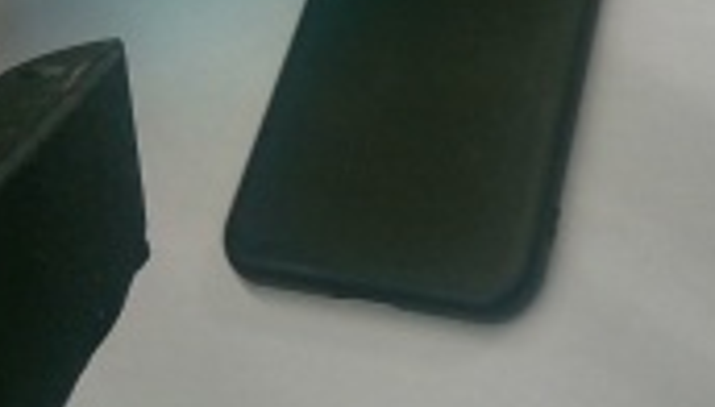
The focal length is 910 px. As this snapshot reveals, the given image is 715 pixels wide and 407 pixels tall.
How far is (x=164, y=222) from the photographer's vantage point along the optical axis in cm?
23.9

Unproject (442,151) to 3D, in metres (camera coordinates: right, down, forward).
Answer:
(0.019, -0.012, 0.199)

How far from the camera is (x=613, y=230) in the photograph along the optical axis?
0.608ft

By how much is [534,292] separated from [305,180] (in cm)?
5.9

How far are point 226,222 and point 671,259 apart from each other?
108 millimetres

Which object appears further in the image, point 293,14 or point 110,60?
point 293,14

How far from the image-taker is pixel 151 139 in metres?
0.252

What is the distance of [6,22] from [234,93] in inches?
4.12

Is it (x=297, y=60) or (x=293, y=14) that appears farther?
(x=293, y=14)

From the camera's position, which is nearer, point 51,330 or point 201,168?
point 51,330

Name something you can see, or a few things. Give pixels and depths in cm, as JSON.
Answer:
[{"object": "black case", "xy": [438, 26], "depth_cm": 21.2}]

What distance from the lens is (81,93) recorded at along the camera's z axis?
90mm

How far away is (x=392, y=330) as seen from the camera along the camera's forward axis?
0.199 meters

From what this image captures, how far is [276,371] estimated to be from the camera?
208 mm

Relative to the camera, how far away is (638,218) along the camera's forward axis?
18.4 cm

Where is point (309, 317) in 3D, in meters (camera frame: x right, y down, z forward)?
(-0.010, 0.025, 0.209)

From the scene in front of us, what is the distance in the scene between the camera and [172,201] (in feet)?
0.789

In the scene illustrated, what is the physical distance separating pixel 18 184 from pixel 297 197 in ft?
0.437
